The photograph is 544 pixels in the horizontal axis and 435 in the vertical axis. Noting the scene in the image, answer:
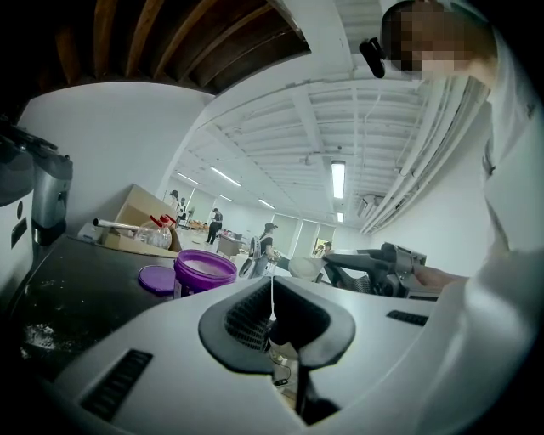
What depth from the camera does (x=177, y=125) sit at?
1.072 m

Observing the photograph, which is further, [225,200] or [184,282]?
[225,200]

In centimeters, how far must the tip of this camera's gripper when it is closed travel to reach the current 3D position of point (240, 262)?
355.9

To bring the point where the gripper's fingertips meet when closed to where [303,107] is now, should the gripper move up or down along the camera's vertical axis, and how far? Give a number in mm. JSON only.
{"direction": "up", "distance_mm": 1163}

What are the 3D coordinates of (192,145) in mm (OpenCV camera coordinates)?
(-1978, -1758, 2746)

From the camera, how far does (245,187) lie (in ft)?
15.556

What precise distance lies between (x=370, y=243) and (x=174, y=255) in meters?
5.303

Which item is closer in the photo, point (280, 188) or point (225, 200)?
point (280, 188)

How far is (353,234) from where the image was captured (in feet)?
13.788

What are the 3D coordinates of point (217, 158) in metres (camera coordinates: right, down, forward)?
(-1.429, -1.515, 3.148)

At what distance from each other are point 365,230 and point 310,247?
2067 millimetres

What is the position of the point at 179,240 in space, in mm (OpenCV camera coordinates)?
(-804, 231, 994)

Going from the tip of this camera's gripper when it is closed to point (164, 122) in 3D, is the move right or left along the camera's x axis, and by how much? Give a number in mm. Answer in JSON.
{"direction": "left", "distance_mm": 1119}

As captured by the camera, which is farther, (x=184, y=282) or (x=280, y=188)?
(x=280, y=188)

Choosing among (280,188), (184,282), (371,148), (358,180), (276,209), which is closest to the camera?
(184,282)

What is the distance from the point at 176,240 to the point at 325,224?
15.488ft

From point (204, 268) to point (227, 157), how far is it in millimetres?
3207

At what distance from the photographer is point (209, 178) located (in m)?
4.543

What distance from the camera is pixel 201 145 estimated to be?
266.5cm

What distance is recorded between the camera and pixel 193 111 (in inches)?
45.61

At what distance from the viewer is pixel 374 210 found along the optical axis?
258.2 cm

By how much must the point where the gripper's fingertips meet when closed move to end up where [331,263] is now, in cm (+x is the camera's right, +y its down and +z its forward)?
(9.3, 2.8, 8.3)

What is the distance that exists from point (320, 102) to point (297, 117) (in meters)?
0.384

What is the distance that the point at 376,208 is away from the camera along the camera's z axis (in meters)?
2.334

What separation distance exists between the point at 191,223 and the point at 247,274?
12.319 feet

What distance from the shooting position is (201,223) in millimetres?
5011

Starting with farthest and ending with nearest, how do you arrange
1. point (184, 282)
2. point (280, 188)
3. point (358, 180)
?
point (280, 188) → point (358, 180) → point (184, 282)
